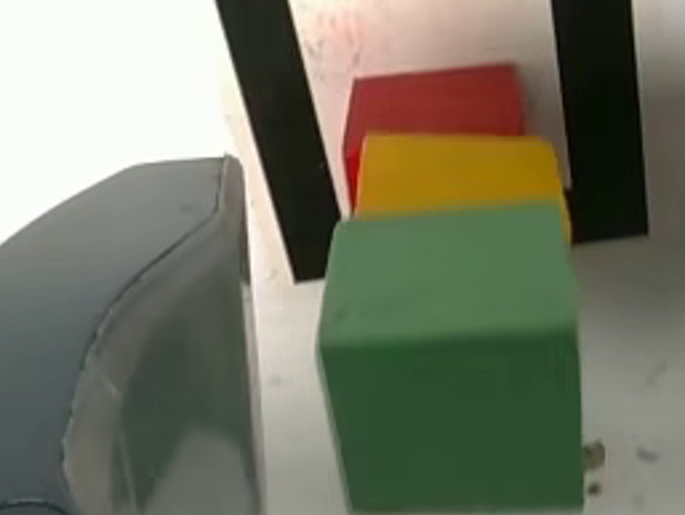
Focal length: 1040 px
[request] Judging from the image, how far is the point at (283,73) from the point at (91,49) in inches? Answer in JSON.
[reply] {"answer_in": 2}
[request] The point at (606,406) — depth in inches? Answer in JSON.
[reply] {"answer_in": 13}
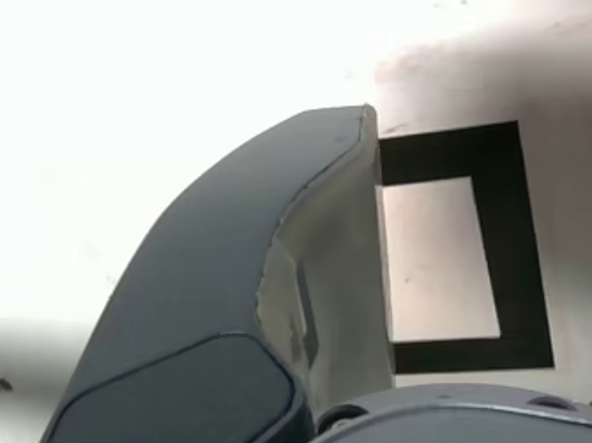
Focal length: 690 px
[request] Judging from the image, how far is the point at (347,23) from the point at (582,244) in inches? Answer in JSON.
[reply] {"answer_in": 4}
[request] The point at (181,413) — depth in inches? Answer in JSON.
[reply] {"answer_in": 3}
